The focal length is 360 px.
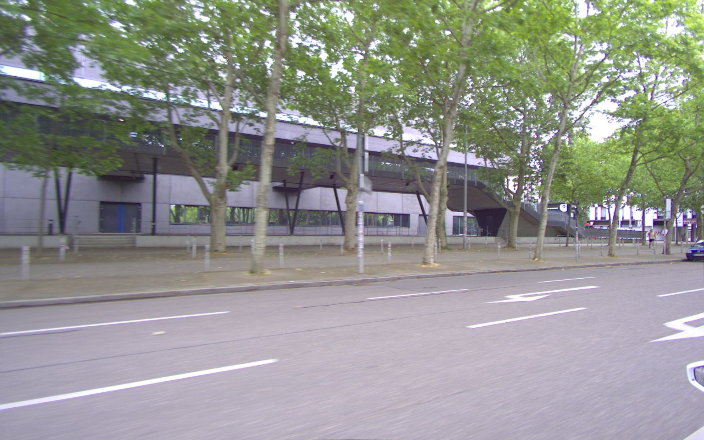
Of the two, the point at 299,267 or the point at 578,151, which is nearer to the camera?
the point at 299,267

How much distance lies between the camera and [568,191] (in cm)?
3503

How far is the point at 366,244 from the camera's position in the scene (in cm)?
2647

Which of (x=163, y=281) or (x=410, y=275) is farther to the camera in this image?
(x=410, y=275)

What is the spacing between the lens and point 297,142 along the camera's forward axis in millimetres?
21818

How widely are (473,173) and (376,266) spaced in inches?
964

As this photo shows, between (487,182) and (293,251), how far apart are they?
19.2 m

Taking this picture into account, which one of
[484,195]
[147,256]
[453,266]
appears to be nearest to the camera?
[453,266]

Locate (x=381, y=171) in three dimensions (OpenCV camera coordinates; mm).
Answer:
(2180, -4041, 29869)

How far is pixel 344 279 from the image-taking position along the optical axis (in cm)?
1134

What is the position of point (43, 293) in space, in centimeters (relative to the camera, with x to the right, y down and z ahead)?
(-685, 150, 794)

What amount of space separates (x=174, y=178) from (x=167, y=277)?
86.3ft

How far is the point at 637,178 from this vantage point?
34.5 meters

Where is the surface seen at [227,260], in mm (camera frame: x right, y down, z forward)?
(-5072, 1464, 14360)

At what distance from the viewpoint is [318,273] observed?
11.6 metres

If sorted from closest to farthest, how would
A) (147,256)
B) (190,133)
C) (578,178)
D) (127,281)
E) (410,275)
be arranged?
1. (127,281)
2. (410,275)
3. (147,256)
4. (190,133)
5. (578,178)

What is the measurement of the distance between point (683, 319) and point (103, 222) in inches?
1439

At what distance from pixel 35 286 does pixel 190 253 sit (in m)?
8.05

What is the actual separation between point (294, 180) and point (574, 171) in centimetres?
2451

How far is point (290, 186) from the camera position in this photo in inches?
1521

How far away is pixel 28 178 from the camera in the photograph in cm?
2822

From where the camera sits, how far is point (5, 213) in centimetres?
2761

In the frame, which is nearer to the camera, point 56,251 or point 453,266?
point 453,266
